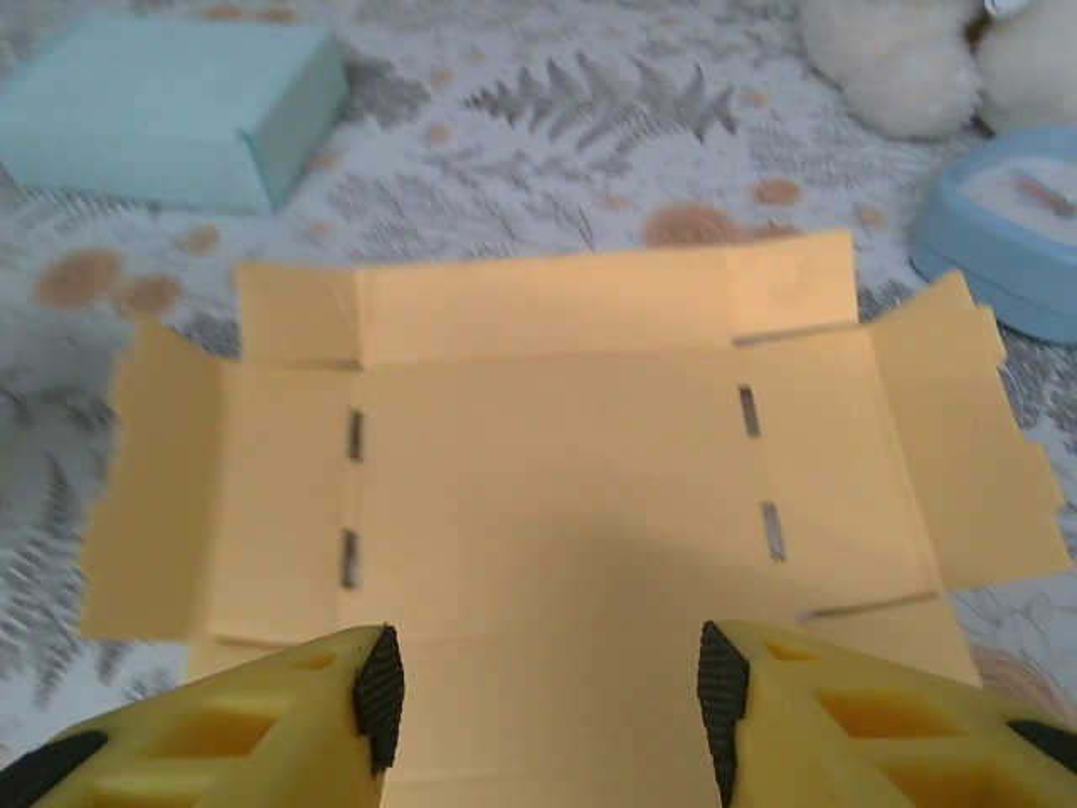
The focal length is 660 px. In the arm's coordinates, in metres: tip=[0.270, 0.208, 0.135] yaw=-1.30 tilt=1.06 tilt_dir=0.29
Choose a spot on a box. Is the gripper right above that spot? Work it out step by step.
Box: at (196, 113)
Going straight down, the gripper lands at: (568, 764)
Offset right in the image ~ -0.164 m
Offset up in the image ~ 0.269 m
Image right, in the arm's axes = (cos(yaw), sin(yaw)) = (cos(-1.30), sin(-1.30)) = (0.267, -0.964)
Image up, in the arm's axes = (-sin(yaw), cos(yaw)) = (0.964, 0.267)
Move = offset right * image right + offset up * image up = -0.164 * (0.267, -0.964) + 0.269 * (0.964, 0.267) = (0.216, 0.230) m
Target = tip + move = (0.270, 0.208) + (0.216, 0.230) = (0.486, 0.438) m
Distance to move = sqrt(0.216**2 + 0.230**2) = 0.316 m
Lined up (within 0.02 m)? 0.316 >= 0.02, so no
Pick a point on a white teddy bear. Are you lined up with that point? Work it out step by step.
White teddy bear: at (911, 76)
Going straight down, the gripper lands at: (568, 764)
Offset right in the image ~ 0.180 m
Offset up in the image ~ 0.286 m
Image right, in the arm's axes = (cos(yaw), sin(yaw)) = (cos(-1.30), sin(-1.30)) = (0.267, -0.964)
Image up, in the arm's axes = (-sin(yaw), cos(yaw)) = (0.964, 0.267)
Move = offset right * image right + offset up * image up = 0.180 * (0.267, -0.964) + 0.286 * (0.964, 0.267) = (0.324, -0.097) m
Target = tip + move = (0.270, 0.208) + (0.324, -0.097) = (0.594, 0.111) m
Distance to move = sqrt(0.324**2 + (-0.097)**2) = 0.338 m
Lined up (within 0.02 m)? 0.338 >= 0.02, so no
